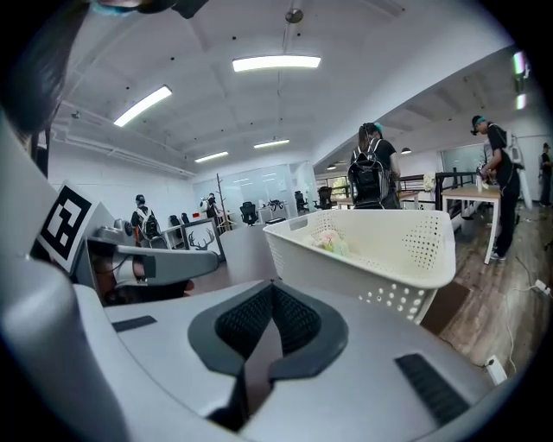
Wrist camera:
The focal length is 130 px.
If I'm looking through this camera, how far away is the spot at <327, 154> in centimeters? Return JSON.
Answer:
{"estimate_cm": 389}
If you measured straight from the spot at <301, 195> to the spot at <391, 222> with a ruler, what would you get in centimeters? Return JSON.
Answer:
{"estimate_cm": 523}
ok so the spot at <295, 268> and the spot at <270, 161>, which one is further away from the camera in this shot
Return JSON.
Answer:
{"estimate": "spot at <270, 161>"}
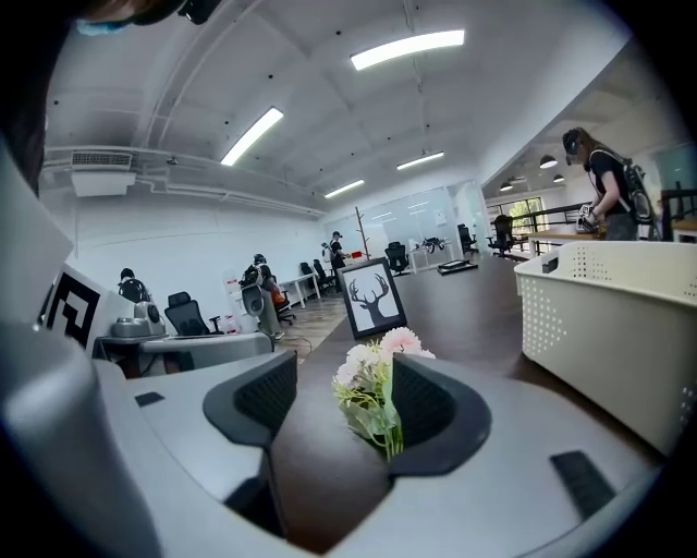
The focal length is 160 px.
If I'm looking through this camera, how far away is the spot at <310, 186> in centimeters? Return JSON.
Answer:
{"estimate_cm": 500}
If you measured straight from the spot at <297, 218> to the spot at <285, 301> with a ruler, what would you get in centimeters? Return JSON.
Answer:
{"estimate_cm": 303}
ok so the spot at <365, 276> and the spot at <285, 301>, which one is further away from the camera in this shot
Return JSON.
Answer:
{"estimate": "spot at <285, 301>"}
